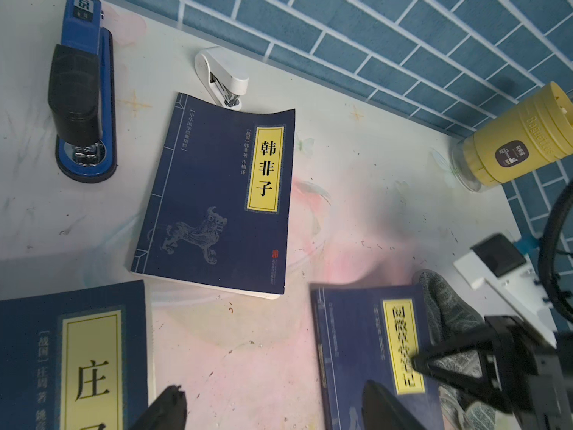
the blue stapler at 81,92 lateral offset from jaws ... left: 13.0 cm
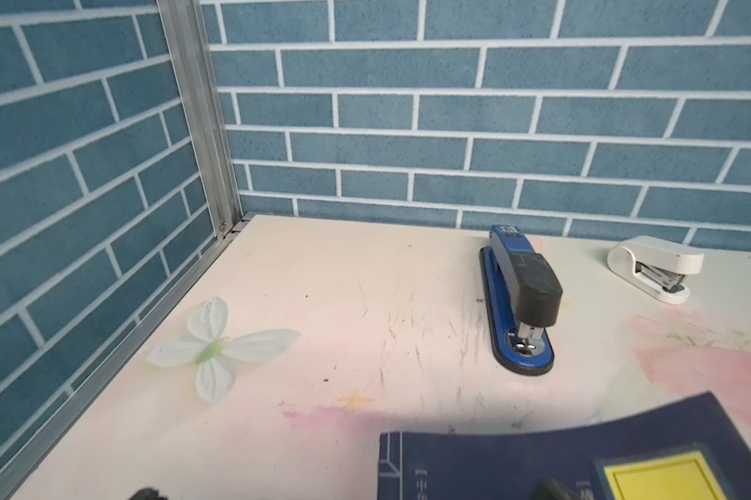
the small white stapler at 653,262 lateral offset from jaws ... right: 25.7 cm
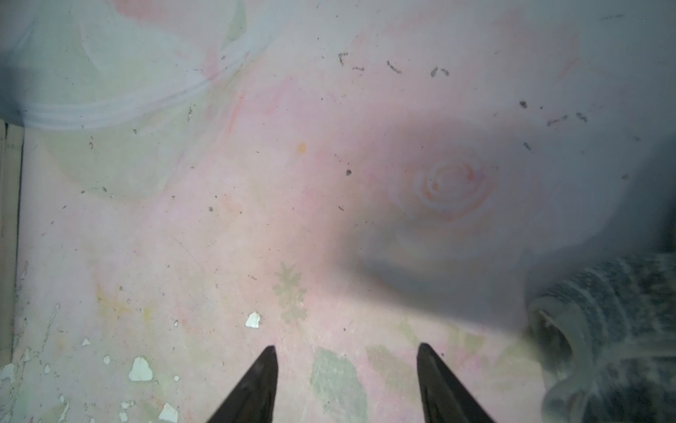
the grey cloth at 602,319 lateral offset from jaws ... right: 11.4 cm
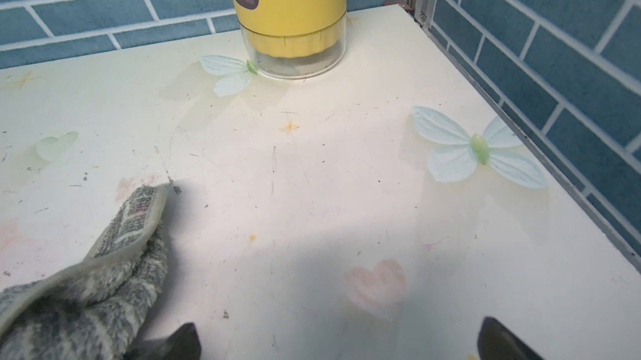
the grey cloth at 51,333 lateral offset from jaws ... left: 12.0 cm
